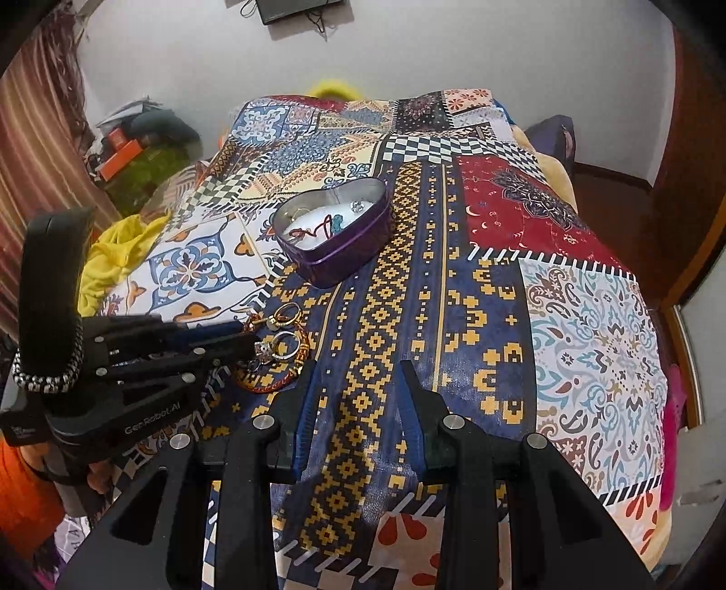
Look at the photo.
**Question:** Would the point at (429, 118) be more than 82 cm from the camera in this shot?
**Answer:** no

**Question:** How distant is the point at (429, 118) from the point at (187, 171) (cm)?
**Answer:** 97.1

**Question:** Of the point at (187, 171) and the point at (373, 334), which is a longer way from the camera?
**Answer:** point at (187, 171)

